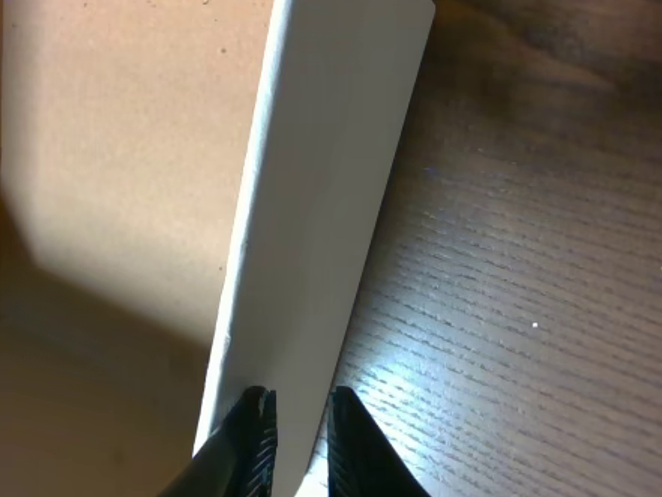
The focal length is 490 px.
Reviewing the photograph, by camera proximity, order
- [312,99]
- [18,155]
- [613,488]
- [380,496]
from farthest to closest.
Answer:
[18,155] → [613,488] → [312,99] → [380,496]

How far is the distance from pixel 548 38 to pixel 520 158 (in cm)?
3.4

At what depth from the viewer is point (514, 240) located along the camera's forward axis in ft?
0.514

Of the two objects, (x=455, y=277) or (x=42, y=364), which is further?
(x=42, y=364)

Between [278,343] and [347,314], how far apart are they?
5.9 cm

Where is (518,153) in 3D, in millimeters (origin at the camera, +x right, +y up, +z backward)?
(56, 28, -150)

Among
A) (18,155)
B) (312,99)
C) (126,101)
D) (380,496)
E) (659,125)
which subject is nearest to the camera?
(380,496)

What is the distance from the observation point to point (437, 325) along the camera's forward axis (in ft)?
0.562

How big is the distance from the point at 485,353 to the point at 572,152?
7.0 cm

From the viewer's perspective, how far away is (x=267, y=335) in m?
0.112

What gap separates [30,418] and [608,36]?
24.6cm

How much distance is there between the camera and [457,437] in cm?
17.9

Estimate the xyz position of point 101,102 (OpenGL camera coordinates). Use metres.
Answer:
(-0.096, 0.061, -0.196)

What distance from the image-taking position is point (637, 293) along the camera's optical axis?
14.9 cm

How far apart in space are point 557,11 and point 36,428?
0.237 meters

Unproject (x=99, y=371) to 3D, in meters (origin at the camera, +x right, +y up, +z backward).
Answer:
(-0.114, -0.061, -0.231)

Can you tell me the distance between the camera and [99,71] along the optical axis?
0.193 meters

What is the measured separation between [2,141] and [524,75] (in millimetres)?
226

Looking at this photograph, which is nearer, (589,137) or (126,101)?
(589,137)

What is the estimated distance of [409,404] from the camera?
7.17 inches

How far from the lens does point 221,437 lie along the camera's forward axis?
73 millimetres

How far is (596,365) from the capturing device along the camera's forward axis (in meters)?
0.158

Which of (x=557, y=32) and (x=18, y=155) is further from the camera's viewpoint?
(x=18, y=155)
